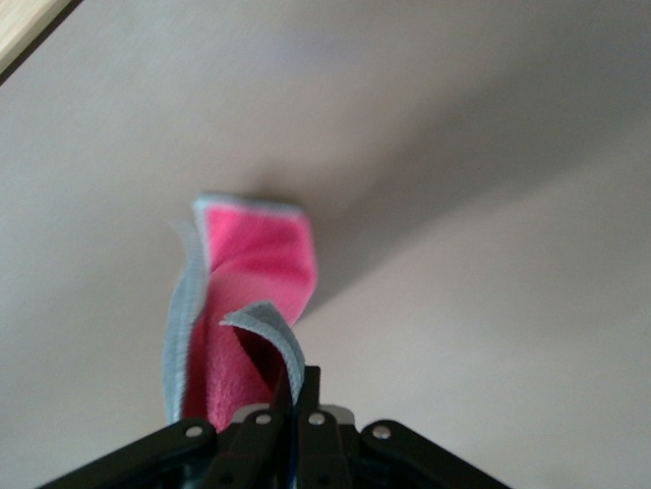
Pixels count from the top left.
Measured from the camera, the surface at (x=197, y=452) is ten centimetres away.
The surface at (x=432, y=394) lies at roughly thirty-seven centimetres from the camera.
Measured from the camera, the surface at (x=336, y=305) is thirty-one centimetres away.
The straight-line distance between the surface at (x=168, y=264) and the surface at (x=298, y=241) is ten centimetres.
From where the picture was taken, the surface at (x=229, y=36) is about twenty-one centimetres away.
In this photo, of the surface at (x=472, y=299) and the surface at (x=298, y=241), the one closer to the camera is the surface at (x=298, y=241).
